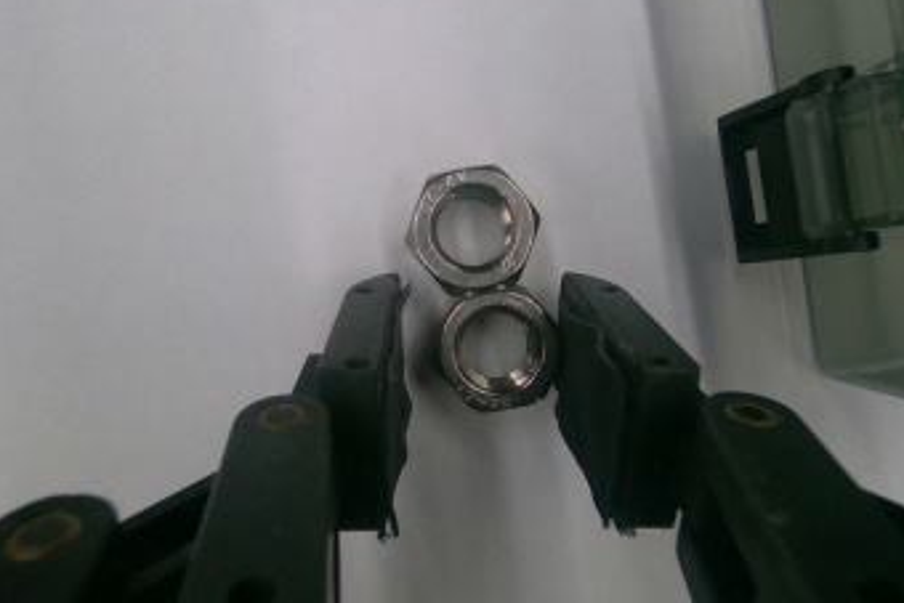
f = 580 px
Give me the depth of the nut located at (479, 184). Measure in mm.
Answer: The nut located at (479, 184) sits about 102 millimeters away.
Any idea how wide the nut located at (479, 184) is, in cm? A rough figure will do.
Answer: Around 2 centimeters across.
